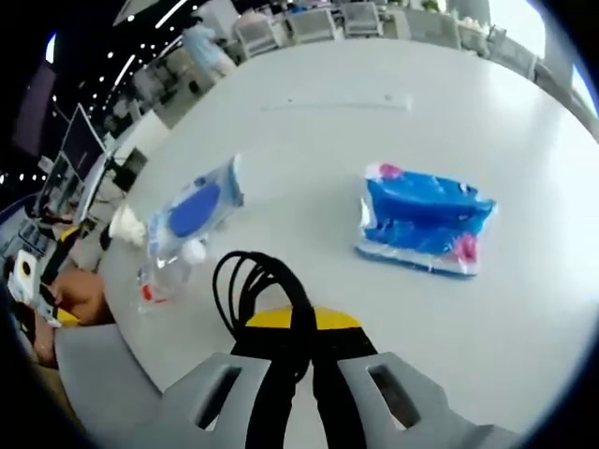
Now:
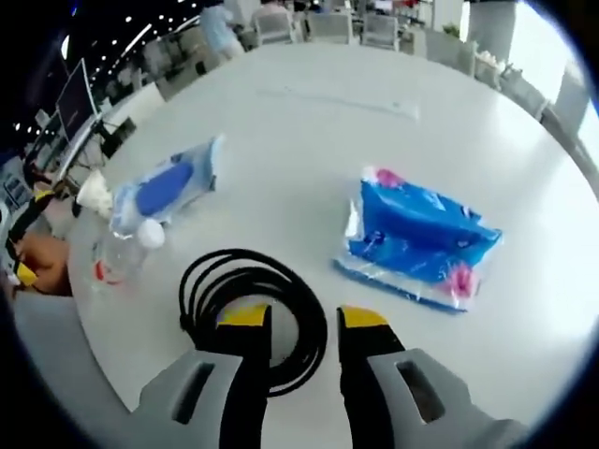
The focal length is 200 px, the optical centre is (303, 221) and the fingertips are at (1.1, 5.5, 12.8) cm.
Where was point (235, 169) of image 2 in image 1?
[257, 183]
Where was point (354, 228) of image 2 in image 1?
[367, 219]
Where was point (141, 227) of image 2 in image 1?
[185, 247]
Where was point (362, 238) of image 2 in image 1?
[375, 226]
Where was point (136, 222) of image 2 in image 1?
[174, 244]
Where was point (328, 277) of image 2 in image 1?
[350, 261]
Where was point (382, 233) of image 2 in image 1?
[391, 219]
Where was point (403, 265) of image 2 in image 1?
[413, 242]
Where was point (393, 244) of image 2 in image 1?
[402, 227]
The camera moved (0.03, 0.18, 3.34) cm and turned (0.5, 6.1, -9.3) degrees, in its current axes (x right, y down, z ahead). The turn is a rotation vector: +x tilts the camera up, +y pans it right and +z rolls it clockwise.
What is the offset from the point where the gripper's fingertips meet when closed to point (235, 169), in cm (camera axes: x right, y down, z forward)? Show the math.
Match in image 1: (257, 183)
Lens distortion: small
With the camera's turn undone = (257, 183) rotated by (-0.5, -6.1, 9.3) degrees = (241, 175)
Shift in x = 241 − 235 = 6 px, too small to triangulate
Estimated depth ≈ 22.6 cm
Right of the camera ≈ -8.2 cm
Down from the camera ≈ -6.2 cm
From the fingertips = (right, down, depth) − fingertips = (-8.2, -6.2, 22.6) − (1.1, 5.5, 12.8) = (-9.3, -11.7, 9.8) cm
Between the fingers? no
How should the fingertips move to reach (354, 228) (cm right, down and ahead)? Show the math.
Match in image 1: (367, 219)
Lens distortion: too large to triangulate
Estimated depth ≈ 14.2 cm
Right of the camera = (x − centre x) × depth / focal length = (354 − 303) × 14.2 / 200 = 3.6 cm
Down from the camera = (y − centre y) × depth / focal length = (228 − 221) × 14.2 / 200 = 0.5 cm
From the fingertips = (right, down, depth) − fingertips = (3.6, 0.5, 14.2) − (1.1, 5.5, 12.8) = (2.5, -5.0, 1.4) cm
Between the fingers? no
